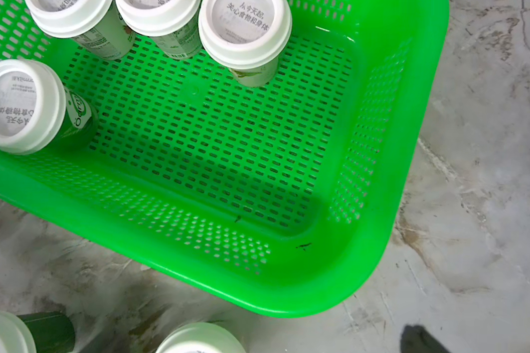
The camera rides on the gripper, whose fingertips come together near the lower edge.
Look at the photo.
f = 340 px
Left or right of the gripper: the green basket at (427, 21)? Right, judging by the image.
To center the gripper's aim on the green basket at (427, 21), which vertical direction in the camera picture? I'd say up.
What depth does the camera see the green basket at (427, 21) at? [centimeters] Estimated at 22.7 centimetres.
